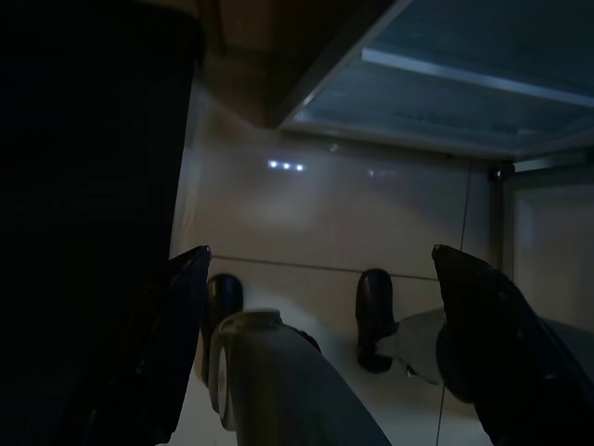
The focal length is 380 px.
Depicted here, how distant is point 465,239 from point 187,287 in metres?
0.759

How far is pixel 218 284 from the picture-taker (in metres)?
0.617

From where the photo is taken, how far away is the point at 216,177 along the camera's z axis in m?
0.629

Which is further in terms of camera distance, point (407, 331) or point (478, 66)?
point (407, 331)

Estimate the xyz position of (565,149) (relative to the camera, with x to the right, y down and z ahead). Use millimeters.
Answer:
(432, -119, 613)

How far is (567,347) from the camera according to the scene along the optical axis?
7.1cm

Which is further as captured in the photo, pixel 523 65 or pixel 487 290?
pixel 523 65

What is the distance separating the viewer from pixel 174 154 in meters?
0.607

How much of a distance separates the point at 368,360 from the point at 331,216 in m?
0.270

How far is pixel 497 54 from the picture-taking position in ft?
1.326

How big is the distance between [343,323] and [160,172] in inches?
16.14

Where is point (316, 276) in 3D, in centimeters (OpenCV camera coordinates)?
(2.7, 9.6, 67.4)

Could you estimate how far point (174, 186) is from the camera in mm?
608

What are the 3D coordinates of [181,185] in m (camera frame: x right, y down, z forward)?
(-0.193, -0.060, 0.613)

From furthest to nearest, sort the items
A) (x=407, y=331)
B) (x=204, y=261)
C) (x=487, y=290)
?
(x=407, y=331)
(x=204, y=261)
(x=487, y=290)

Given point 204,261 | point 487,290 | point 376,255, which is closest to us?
point 487,290

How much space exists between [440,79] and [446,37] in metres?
0.044

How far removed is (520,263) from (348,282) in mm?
326

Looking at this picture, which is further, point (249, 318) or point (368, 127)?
point (368, 127)

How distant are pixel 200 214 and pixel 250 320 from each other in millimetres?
286

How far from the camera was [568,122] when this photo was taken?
1.724 feet

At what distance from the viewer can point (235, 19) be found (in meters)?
0.623

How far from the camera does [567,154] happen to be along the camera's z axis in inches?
24.49
